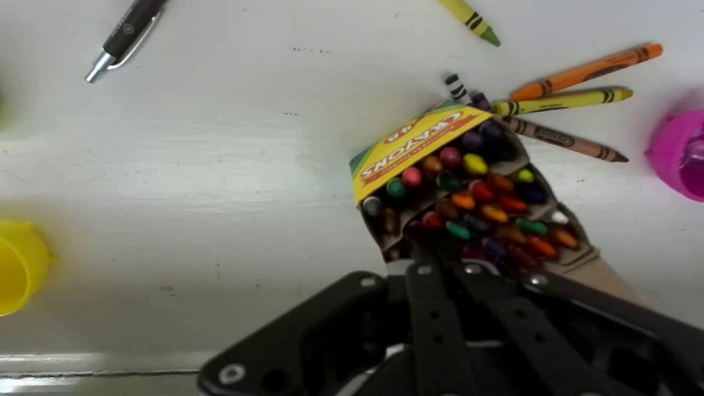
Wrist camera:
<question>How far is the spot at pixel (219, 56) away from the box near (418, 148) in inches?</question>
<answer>roughly 5.3 inches</answer>
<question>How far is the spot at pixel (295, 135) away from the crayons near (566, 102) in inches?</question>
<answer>roughly 6.7 inches</answer>
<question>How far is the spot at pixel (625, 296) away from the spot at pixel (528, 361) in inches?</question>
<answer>roughly 3.4 inches</answer>
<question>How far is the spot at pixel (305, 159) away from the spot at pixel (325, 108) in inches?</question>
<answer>roughly 1.4 inches</answer>
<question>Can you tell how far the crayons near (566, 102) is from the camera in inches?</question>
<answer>Close to 9.9 inches.</answer>
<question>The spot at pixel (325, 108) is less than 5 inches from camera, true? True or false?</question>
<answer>False</answer>
